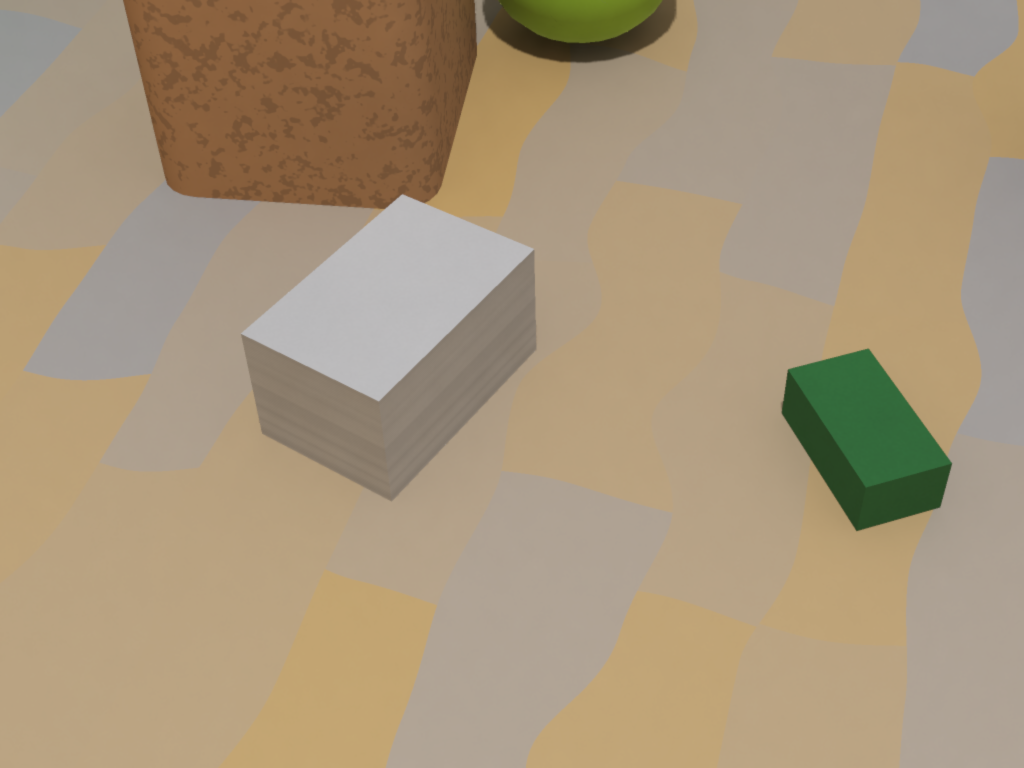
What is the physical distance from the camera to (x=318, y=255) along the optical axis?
400 mm

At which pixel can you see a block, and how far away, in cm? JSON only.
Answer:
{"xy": [865, 439], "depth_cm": 32.8}

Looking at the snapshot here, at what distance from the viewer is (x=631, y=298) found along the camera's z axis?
384mm

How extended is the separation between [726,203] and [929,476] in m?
0.117

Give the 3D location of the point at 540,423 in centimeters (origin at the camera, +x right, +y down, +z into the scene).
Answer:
(0.7, 0.9, 35.4)

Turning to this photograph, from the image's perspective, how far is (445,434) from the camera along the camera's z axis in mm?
348

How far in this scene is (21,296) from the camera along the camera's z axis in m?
0.391

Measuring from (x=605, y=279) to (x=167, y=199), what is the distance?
0.127m

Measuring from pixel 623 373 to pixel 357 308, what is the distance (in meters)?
0.070

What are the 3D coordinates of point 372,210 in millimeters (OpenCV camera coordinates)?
(-39, -48, 413)

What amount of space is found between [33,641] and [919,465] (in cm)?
19.2

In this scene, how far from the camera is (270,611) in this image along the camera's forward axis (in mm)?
317

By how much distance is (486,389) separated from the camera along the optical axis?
0.357m

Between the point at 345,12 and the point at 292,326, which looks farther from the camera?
the point at 345,12

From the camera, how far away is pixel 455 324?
0.331 meters

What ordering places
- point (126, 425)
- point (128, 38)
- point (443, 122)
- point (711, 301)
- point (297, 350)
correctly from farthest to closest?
point (128, 38), point (443, 122), point (711, 301), point (126, 425), point (297, 350)

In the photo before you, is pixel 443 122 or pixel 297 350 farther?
pixel 443 122

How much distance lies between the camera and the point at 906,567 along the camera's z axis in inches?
12.64
